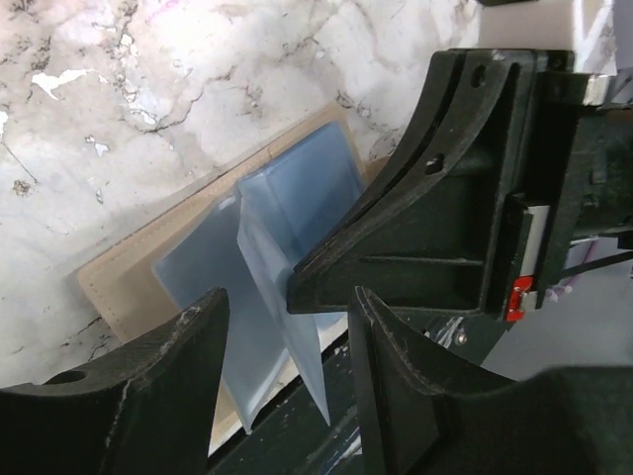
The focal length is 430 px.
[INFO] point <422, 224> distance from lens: 7 inches.
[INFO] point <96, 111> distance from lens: 6 inches.
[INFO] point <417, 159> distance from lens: 7 inches.
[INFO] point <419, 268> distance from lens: 7 inches.
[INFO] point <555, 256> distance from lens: 6 inches.
